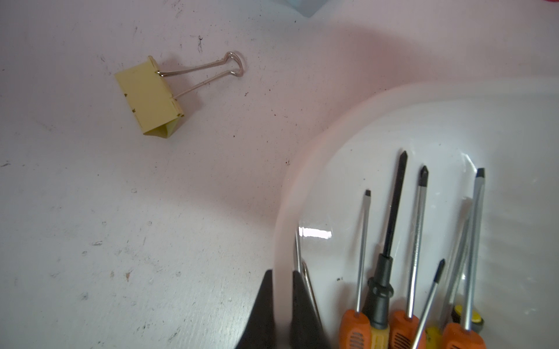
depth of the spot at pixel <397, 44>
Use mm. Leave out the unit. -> 197
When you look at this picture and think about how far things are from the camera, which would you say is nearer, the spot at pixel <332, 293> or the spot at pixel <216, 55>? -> spot at pixel <332, 293>
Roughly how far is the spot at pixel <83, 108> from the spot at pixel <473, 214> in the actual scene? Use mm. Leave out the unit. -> 321
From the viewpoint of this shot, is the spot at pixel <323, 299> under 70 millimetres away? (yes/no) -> no
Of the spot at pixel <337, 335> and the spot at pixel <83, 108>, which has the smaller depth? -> spot at pixel <337, 335>
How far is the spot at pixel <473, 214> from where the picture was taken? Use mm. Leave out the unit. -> 140
